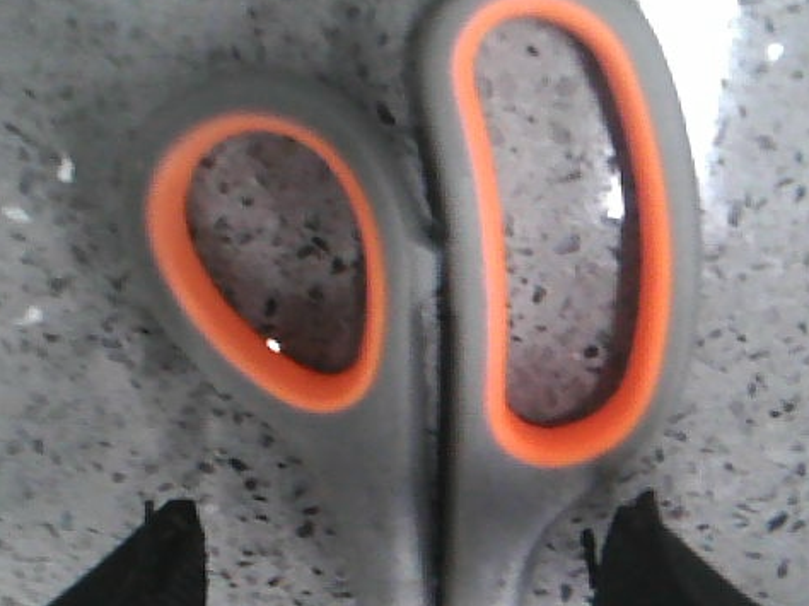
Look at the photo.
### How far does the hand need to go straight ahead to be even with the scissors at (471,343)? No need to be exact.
0.01 m.

